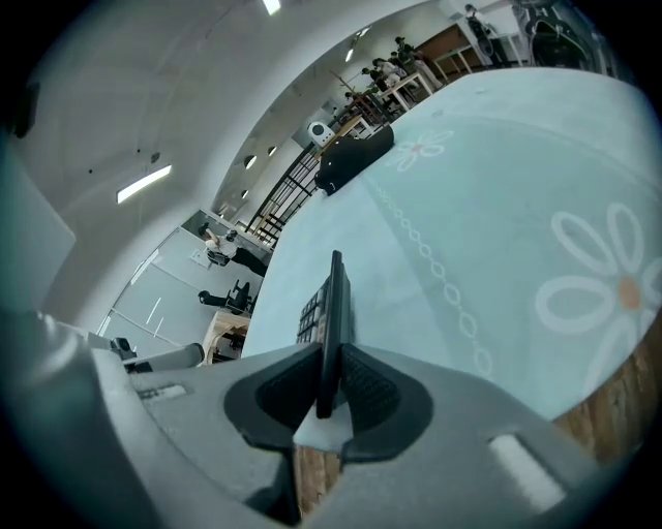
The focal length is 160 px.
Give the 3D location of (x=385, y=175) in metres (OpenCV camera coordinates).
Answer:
(0.105, -0.186, 0.290)

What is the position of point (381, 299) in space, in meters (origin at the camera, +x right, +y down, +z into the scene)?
(0.048, 0.036, 0.155)

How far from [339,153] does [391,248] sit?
1.111 ft

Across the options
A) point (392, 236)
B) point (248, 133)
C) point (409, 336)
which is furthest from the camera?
point (248, 133)

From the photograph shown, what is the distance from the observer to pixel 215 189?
3004 millimetres

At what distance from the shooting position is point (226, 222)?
3.50 metres

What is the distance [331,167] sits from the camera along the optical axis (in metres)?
0.39

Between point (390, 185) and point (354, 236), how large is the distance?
117 millimetres

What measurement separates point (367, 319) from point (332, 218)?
0.28m

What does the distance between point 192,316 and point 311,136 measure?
3.40 metres

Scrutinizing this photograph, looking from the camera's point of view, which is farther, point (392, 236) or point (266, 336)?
point (266, 336)

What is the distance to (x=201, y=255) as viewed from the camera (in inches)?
99.78

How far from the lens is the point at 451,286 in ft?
0.36

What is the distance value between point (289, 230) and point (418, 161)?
1.857 feet

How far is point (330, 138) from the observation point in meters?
1.96

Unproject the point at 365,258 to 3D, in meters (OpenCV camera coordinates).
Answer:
(0.042, -0.008, 0.207)

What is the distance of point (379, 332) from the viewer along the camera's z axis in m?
0.14

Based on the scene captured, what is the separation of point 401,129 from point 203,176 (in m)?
4.42

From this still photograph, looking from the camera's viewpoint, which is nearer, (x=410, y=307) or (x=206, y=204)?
(x=410, y=307)

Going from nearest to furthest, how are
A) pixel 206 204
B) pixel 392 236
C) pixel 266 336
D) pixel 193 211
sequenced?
pixel 392 236, pixel 266 336, pixel 193 211, pixel 206 204

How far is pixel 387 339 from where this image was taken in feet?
0.41

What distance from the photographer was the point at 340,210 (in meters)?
0.36
